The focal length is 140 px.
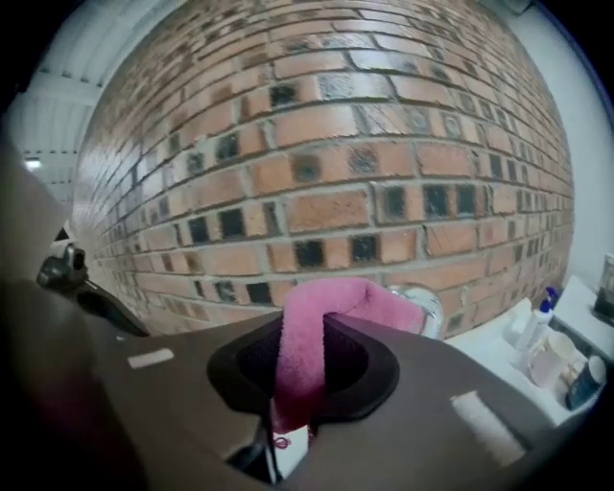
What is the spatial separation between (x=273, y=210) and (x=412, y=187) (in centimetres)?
19.6

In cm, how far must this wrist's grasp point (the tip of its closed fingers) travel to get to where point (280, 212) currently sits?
13.6

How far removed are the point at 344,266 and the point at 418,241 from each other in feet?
0.385

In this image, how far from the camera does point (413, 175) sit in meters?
0.164

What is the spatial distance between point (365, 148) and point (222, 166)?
0.690ft

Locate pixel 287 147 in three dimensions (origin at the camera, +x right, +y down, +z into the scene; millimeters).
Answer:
(-29, -130, 175)

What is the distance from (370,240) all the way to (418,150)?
5.87 inches

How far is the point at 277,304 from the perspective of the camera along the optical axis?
9.27 inches

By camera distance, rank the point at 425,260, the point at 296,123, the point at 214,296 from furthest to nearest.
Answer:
1. the point at 214,296
2. the point at 425,260
3. the point at 296,123

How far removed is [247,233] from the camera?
21.2 centimetres

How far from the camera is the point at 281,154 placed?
17.8 centimetres

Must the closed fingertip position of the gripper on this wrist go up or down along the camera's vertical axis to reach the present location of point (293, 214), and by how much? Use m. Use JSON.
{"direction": "up", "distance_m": 0.092}

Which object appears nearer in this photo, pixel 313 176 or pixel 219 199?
pixel 313 176

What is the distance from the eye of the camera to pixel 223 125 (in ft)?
0.566

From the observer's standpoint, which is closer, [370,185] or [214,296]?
[370,185]

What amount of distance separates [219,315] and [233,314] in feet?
0.143

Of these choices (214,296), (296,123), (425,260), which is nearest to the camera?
(296,123)

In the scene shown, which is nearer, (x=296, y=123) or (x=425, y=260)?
(x=296, y=123)

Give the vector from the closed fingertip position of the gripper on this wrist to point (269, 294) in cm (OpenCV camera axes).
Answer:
(-6.0, 3.5, 12.7)

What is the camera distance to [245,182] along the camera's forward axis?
7.60 inches

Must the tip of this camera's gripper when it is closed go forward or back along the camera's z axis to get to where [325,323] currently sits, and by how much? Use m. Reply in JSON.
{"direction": "back", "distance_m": 0.024}

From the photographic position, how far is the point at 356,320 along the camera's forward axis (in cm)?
8.1

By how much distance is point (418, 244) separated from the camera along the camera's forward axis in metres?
0.184

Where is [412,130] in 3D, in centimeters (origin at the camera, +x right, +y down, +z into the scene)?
(14.6, -15.8, 14.8)

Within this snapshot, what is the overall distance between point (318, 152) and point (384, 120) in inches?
4.20

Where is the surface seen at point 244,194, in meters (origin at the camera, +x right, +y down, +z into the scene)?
(-0.095, -0.072, 0.197)

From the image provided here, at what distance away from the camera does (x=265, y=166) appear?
18.4 centimetres
